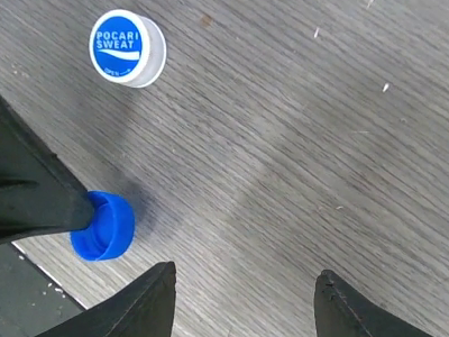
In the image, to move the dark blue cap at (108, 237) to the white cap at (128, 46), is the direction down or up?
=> up
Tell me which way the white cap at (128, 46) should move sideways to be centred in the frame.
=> right
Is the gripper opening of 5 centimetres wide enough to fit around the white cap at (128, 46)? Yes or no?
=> yes
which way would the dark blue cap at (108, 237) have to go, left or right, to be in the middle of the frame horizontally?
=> right
